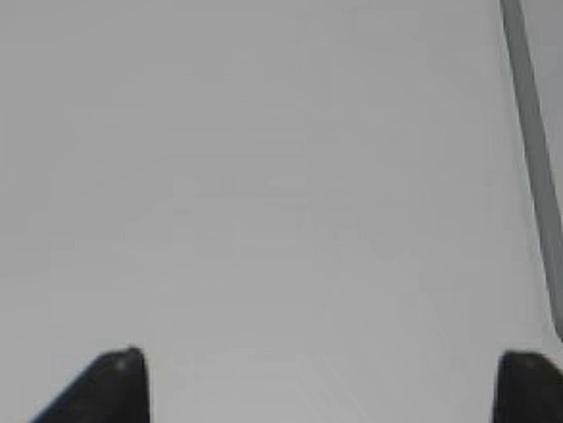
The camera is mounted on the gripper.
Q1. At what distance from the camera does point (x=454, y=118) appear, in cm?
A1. 46.3 centimeters

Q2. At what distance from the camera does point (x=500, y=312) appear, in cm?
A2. 39.6 centimeters

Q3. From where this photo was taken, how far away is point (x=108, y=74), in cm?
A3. 49.6 centimeters

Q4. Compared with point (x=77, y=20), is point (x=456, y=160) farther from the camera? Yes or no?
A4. no

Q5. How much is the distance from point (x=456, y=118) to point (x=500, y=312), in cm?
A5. 11.1 centimeters

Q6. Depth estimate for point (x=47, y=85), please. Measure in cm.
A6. 49.3 centimeters

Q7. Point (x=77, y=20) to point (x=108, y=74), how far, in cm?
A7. 5.0 centimeters

